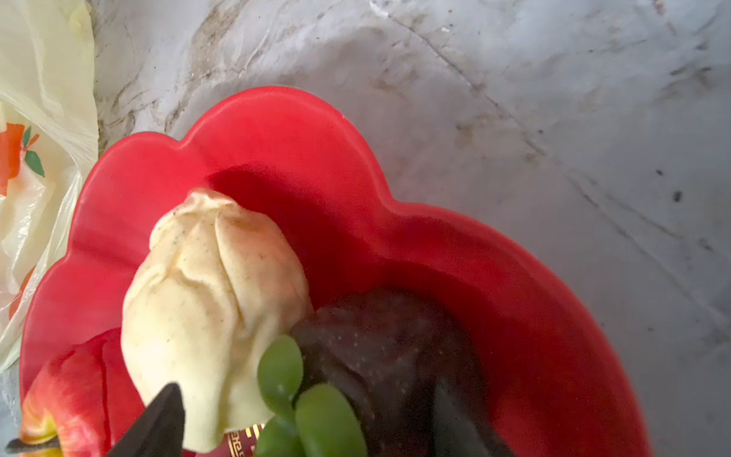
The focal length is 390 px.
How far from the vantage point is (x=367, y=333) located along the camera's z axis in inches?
4.31

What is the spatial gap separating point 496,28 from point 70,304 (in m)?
0.23

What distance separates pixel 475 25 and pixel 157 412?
15.2 centimetres

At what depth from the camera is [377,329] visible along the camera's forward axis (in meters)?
0.11

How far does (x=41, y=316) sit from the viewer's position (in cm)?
17.9

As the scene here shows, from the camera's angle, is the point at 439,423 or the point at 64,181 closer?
the point at 439,423

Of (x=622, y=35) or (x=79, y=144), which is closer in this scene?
(x=622, y=35)

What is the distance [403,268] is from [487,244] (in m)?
0.03

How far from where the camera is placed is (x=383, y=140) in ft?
0.53

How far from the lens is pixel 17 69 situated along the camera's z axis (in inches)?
6.46

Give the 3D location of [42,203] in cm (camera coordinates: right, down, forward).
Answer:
(-20.1, -1.3, 21.5)

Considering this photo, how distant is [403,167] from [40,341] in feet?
0.65

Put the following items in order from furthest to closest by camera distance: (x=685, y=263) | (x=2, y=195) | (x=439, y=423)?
(x=2, y=195), (x=685, y=263), (x=439, y=423)

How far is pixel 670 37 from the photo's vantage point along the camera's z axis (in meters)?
0.13

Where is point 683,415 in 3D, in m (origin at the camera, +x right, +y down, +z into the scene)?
(0.086, 0.047, 0.127)

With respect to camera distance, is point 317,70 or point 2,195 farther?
point 2,195

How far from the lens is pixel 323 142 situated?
0.395 ft

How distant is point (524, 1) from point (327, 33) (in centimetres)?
8.0

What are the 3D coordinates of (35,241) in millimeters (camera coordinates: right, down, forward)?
(-209, 9, 220)

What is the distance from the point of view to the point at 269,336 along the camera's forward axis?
0.406ft

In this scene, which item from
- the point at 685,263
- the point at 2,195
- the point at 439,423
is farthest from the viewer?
the point at 2,195

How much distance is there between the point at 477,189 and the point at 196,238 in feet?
0.33

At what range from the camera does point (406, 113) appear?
0.514 feet
